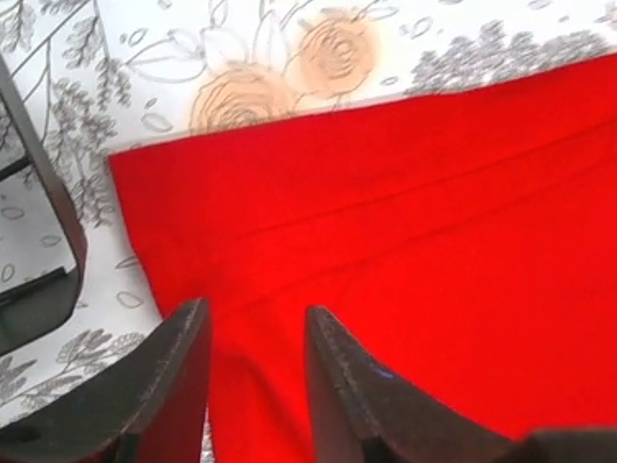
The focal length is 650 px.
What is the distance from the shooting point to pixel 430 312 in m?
0.258

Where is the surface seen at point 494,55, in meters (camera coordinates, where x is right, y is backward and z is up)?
(0.070, -0.248, 0.066)

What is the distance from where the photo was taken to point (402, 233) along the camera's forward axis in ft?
0.807

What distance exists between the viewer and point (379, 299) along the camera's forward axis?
251 mm

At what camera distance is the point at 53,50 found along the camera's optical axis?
202 mm

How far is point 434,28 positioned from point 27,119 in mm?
146

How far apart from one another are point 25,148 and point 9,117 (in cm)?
1.2

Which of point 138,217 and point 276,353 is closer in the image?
point 138,217

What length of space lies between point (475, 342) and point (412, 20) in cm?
12.9

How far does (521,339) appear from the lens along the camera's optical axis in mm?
274

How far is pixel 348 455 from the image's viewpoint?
74mm

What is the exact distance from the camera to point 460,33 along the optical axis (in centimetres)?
24.2

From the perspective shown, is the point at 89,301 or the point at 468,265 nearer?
the point at 89,301

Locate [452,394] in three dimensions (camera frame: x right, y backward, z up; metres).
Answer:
(0.059, -0.269, -0.067)

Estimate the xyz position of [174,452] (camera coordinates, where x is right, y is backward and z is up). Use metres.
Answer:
(-0.019, -0.091, -0.032)

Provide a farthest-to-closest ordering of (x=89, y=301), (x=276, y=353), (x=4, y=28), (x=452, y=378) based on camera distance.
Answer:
(x=452, y=378) → (x=276, y=353) → (x=89, y=301) → (x=4, y=28)

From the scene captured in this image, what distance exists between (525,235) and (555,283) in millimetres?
26

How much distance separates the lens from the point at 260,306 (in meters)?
0.235

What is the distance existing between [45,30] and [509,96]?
0.168 meters

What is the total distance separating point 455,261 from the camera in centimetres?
25.7

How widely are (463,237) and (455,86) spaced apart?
2.27 inches

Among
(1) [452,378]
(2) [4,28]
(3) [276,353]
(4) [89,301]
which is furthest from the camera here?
(1) [452,378]

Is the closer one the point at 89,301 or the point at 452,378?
the point at 89,301
